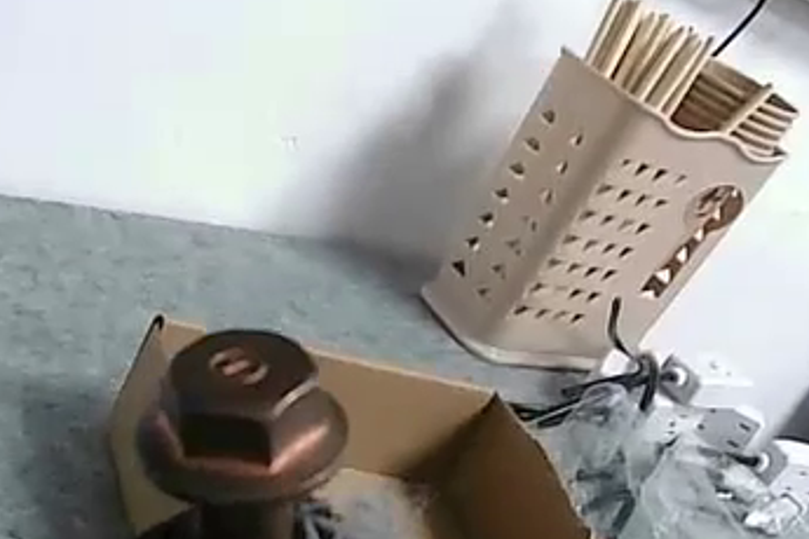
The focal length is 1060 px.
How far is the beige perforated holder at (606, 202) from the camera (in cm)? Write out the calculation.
Real size ≈ 14.9 cm
Edges: (514, 362), (665, 119)
Apparent size = √((665 − 514)² + (362 − 119)²) = 286 px
Distance from the camera = focal length × real size ÷ apparent size = 1060 × 14.9 ÷ 286 = 55.2 cm
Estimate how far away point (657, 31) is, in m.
0.57
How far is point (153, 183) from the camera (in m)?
0.53
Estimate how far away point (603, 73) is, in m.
0.55
